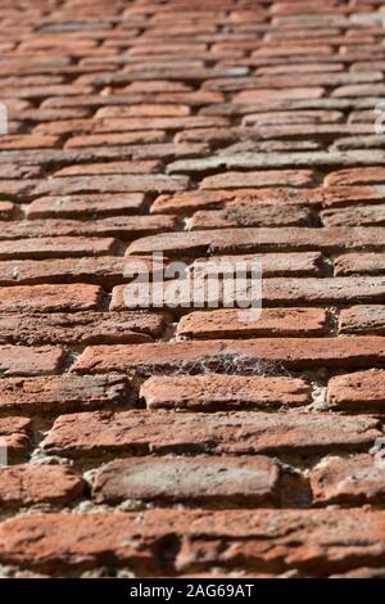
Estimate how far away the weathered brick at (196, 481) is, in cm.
225.1
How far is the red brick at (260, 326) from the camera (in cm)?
258.7
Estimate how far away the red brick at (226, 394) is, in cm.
242.1
